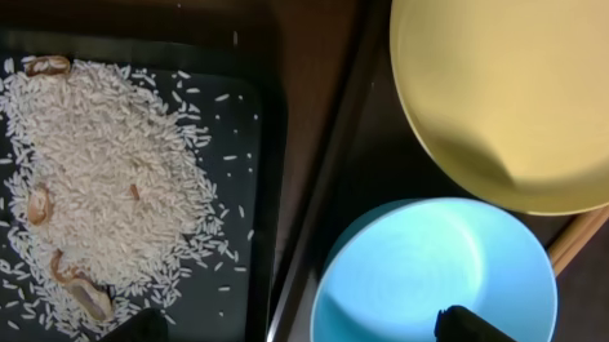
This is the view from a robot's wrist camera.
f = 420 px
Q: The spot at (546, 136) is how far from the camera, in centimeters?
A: The camera is 23.0 centimeters from the spot at (546, 136).
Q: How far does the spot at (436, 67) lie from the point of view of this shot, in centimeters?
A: About 21.7 centimeters.
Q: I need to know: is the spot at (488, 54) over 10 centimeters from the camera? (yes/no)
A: yes
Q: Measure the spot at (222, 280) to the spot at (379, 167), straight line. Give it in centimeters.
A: Looks like 10.5 centimeters.
